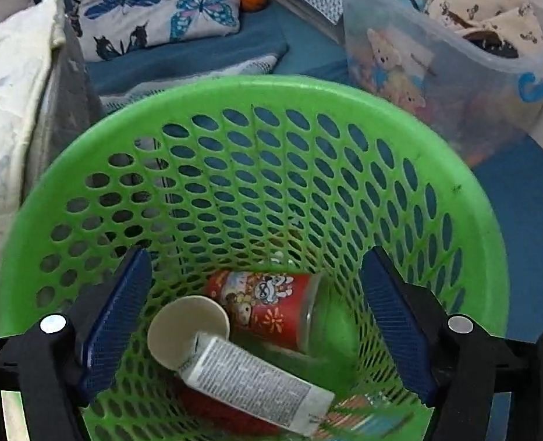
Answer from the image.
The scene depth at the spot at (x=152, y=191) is 10.8 inches.
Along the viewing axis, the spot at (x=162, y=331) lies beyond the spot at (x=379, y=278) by 7.5 inches.
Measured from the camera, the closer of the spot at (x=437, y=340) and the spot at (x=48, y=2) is the spot at (x=437, y=340).
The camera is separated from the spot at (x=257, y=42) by 33.8 inches.
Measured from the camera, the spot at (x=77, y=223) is 8.5 inches away.
